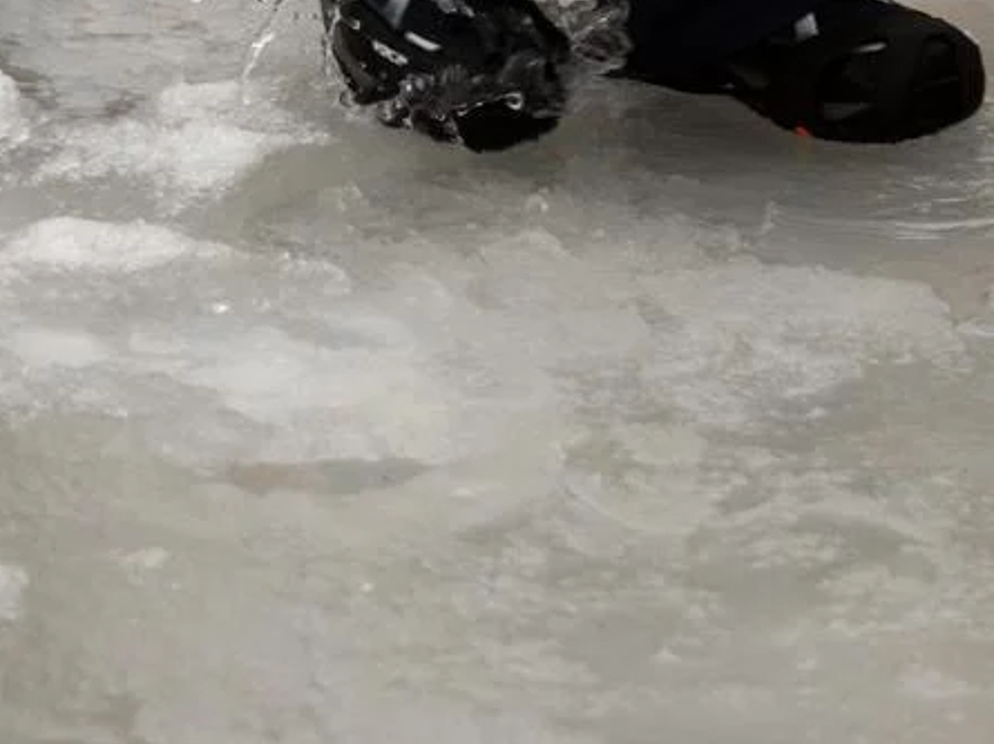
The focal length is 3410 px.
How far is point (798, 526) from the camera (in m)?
1.92
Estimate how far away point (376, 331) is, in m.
2.09
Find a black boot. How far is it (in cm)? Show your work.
Pixel: (854, 74)
Endpoints: (635, 74), (983, 70)
Apparent size = √((983 - 635)² + (74 - 70)²) = 348 px
Real size ≈ 24.0 cm
Distance from the camera = focal length × real size / apparent size = 3410 × 24.0 / 348 = 235.2 cm
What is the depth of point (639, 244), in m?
2.21
